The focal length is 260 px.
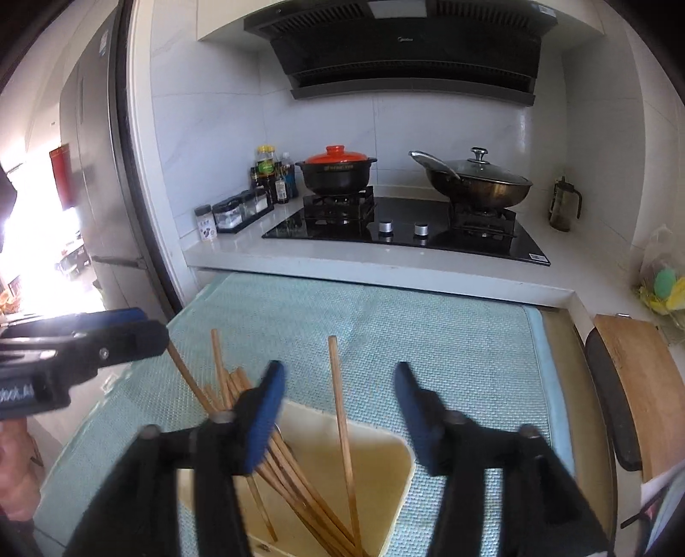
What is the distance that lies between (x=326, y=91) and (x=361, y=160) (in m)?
0.37

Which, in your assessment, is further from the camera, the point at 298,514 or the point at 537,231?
the point at 537,231

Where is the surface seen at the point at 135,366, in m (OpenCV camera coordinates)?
(-0.403, 0.140, 0.394)

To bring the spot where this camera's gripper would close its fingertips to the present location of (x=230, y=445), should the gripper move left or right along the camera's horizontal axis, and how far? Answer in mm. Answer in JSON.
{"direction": "left", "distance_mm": 34}

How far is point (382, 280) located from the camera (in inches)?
20.86

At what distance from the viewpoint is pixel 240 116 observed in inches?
31.03

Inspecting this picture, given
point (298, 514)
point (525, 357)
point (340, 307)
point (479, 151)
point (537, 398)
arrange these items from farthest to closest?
point (479, 151)
point (340, 307)
point (525, 357)
point (537, 398)
point (298, 514)

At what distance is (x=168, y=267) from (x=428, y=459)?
0.81m

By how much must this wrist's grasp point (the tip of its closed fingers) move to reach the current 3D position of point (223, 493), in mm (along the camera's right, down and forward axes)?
(-29, 11, -84)

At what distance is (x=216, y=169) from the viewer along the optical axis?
75.6 cm

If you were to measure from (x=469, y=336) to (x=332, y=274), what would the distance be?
11.99 inches

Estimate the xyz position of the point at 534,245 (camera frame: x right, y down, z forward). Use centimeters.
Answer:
(51.0, -13.2, 53.9)

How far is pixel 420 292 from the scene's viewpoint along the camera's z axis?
51.2 cm

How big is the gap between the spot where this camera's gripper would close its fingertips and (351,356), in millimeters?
281

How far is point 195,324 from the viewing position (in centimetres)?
49.4

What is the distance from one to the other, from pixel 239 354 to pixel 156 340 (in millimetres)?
342

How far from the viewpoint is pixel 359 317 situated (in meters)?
0.48

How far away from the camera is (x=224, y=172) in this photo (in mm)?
793

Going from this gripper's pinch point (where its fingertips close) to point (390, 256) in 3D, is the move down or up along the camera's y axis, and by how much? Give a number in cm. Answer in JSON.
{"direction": "up", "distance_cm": 12.0}

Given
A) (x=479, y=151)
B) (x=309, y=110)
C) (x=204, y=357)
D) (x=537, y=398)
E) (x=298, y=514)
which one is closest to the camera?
(x=298, y=514)

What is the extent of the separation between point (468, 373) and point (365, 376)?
0.16 metres

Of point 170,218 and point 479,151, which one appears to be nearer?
point 479,151

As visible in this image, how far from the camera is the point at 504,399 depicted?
298 mm

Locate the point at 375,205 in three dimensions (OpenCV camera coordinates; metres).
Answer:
(0.125, -0.306, 0.845)

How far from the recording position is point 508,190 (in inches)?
19.71

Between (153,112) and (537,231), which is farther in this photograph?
(537,231)

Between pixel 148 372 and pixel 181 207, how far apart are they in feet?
1.65
